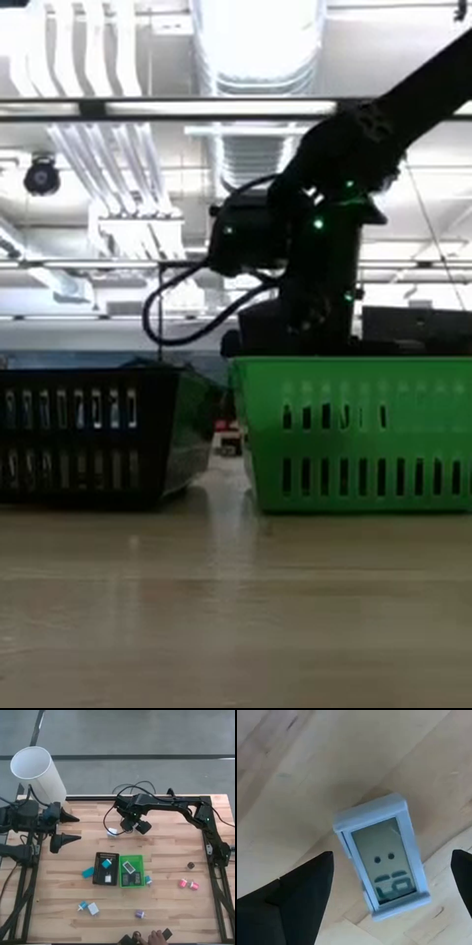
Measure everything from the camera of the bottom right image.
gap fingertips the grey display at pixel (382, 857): 0.010 m
